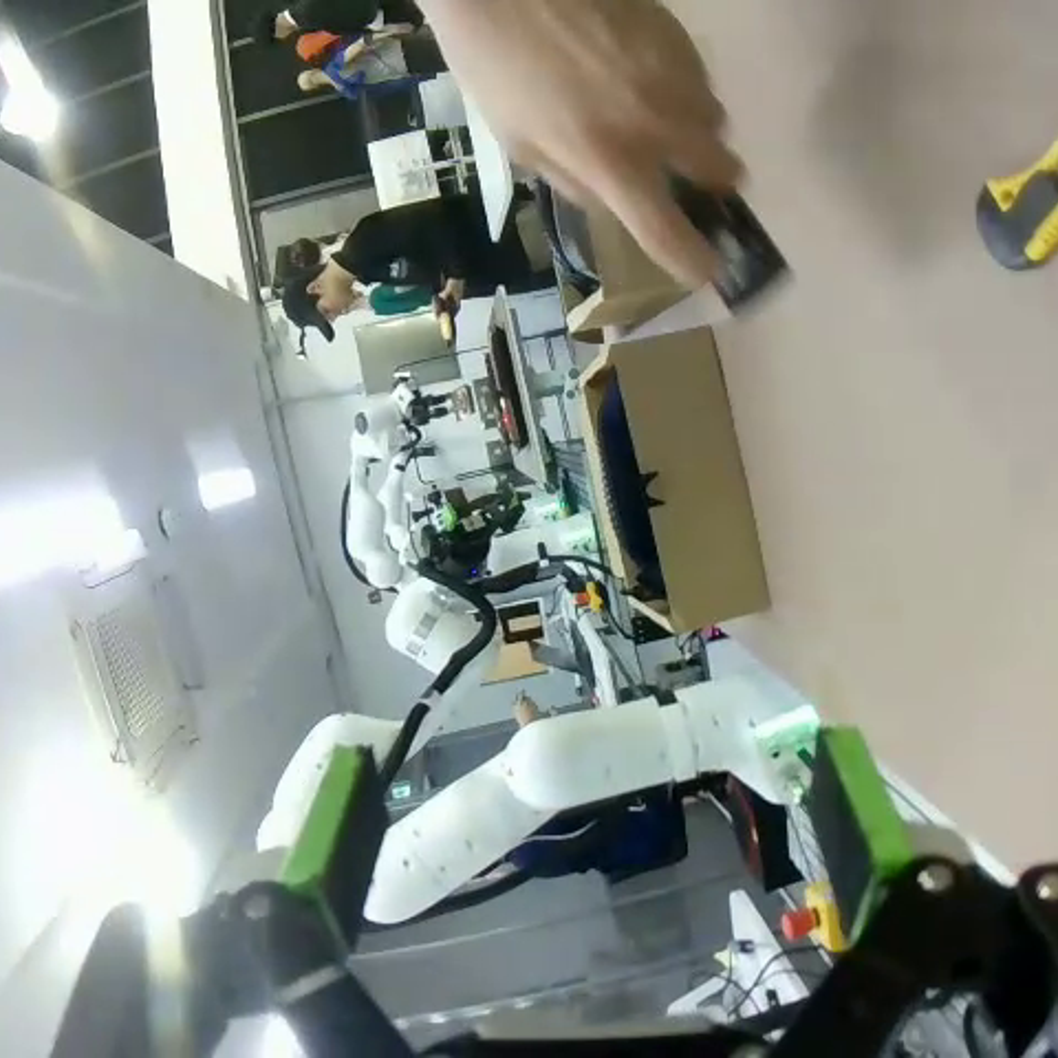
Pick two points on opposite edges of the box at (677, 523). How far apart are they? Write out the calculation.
Physical size ≈ 23.3 cm
Opposite edges: (638, 342), (700, 626)
Apparent size = sqrt((700 - 638)^2 + (626 - 342)^2) = 291 px
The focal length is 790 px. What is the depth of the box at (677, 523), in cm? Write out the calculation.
Distance = focal length * physical size / apparent size = 790 * 23.3 / 291 = 63.3 cm
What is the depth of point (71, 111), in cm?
450.9
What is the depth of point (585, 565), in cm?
272.4
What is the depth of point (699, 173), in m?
0.267
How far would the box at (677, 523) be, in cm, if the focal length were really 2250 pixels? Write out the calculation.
Distance = focal length * physical size / apparent size = 2250 * 23.3 / 291 = 180.2 cm
